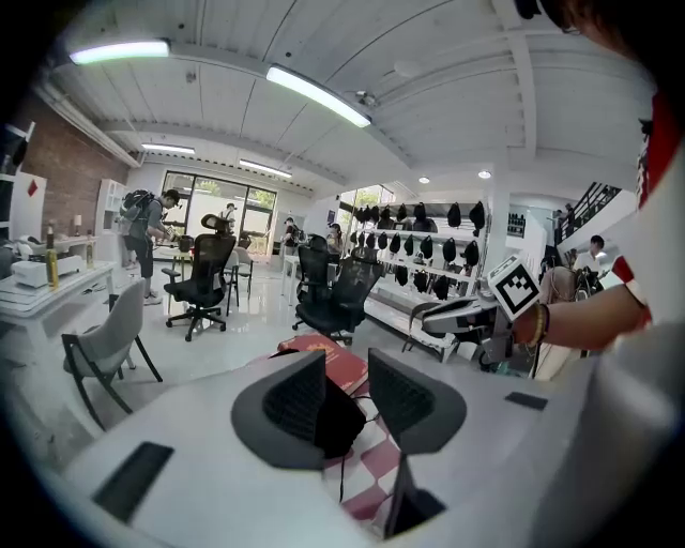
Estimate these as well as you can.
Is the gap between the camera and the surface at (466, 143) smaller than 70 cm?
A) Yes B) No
B
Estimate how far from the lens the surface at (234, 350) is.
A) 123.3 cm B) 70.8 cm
A
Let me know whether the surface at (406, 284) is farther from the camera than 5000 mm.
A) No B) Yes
A
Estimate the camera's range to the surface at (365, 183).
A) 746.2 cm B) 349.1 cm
B
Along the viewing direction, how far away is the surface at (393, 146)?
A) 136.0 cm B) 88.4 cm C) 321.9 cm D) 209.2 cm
D
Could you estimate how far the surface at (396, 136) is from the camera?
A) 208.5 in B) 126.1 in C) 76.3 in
C
